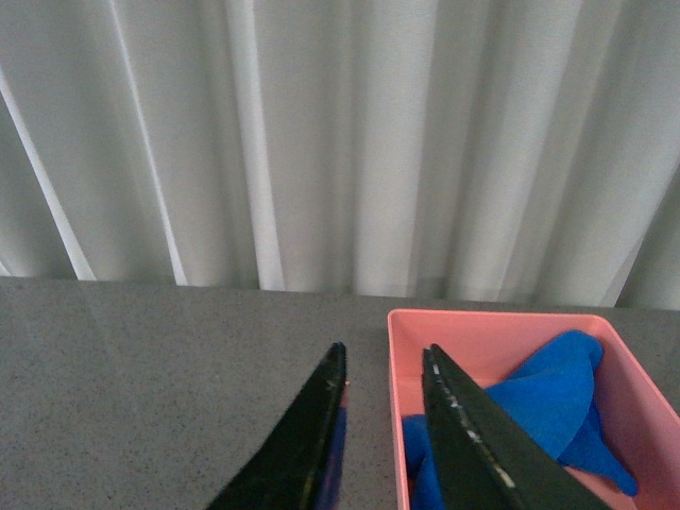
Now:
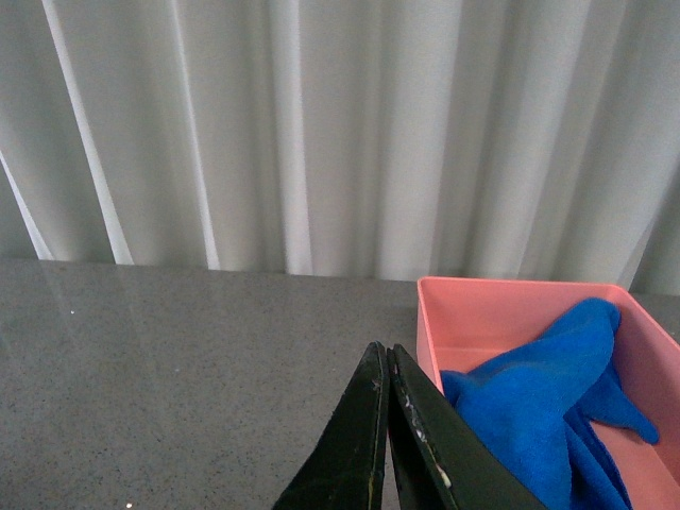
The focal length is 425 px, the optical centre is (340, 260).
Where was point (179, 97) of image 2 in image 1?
[129, 107]
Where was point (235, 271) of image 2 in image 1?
[204, 287]
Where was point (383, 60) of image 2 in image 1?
[352, 65]
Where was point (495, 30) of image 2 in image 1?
[476, 33]
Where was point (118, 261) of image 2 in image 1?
[80, 277]
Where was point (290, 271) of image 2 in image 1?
[262, 286]
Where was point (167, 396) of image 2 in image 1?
[121, 443]
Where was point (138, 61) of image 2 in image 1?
[81, 66]
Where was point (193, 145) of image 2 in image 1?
[148, 159]
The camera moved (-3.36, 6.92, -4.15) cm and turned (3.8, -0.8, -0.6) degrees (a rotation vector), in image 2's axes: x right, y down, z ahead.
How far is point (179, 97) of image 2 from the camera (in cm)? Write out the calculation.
In image 1: (129, 107)
Lens distortion: small
Corrected for the turn = (129, 107) rotated by (-3.8, 0.8, 0.6) degrees = (142, 137)
Shift in y = 137 − 97 = 40 px
Pixels from centre = 137 − 260 = -123 px
Depth = (focal length × move down − pixels from centre × move ahead) / shift = (425 × 6.92 − (-123) × (-4.15)) / 40 = (2941 − 510.45) / 40 = 2430.55 / 40 = 60.8 cm
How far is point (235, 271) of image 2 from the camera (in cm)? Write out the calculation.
In image 1: (204, 287)
Lens distortion: small
Corrected for the turn = (204, 287) rotated by (-3.8, 0.8, 0.6) degrees = (209, 314)
Shift in y = 314 − 271 = 43 px
Pixels from centre = 314 − 260 = 54 px
Depth = (focal length × move down − pixels from centre × move ahead) / shift = (425 × 6.92 − 54 × (-4.15)) / 43 = (2941 − (-224.1)) / 43 = 3165.1 / 43 = 73.6 cm
